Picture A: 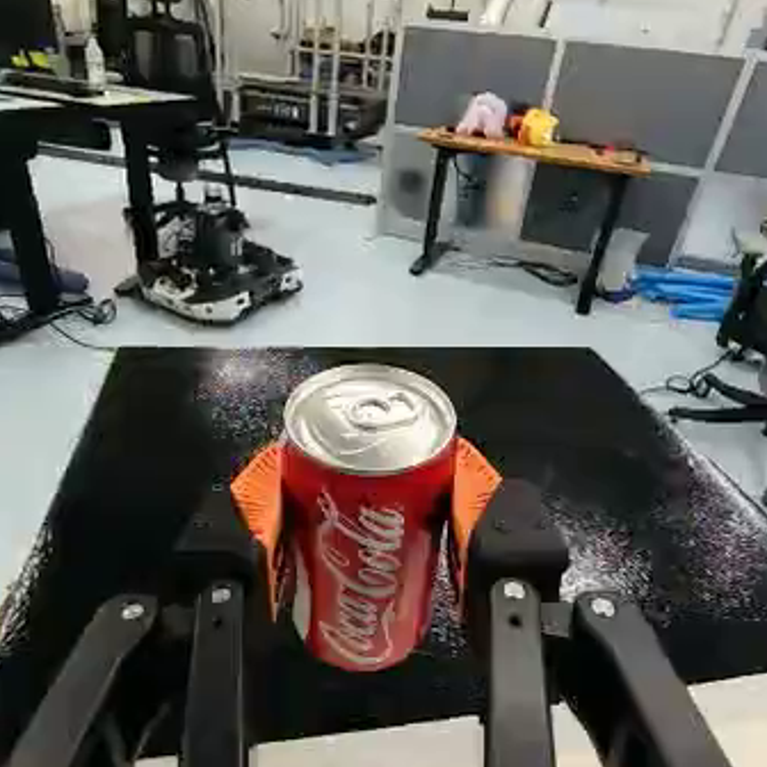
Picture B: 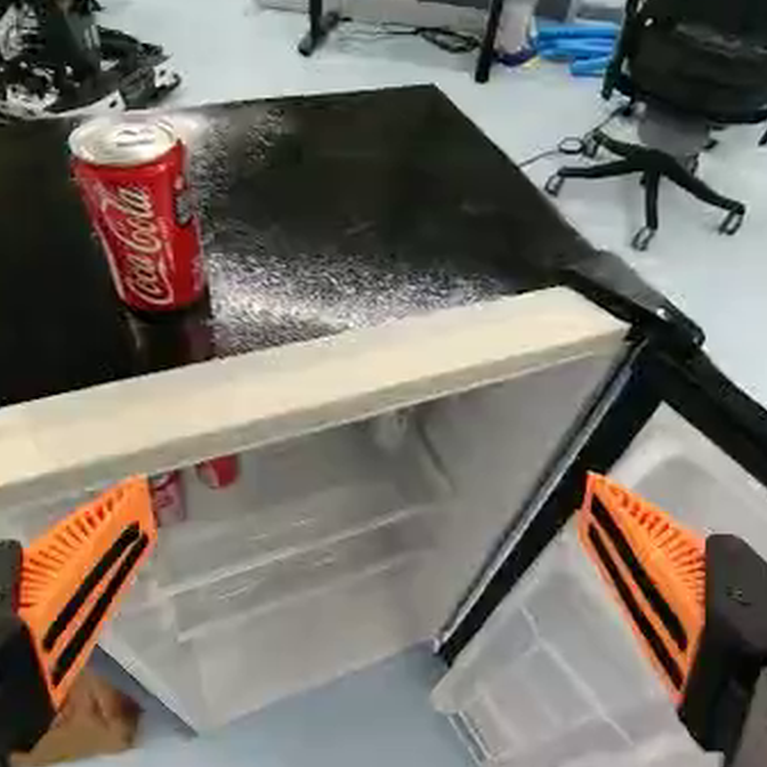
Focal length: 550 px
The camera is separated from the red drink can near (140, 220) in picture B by twelve inches.
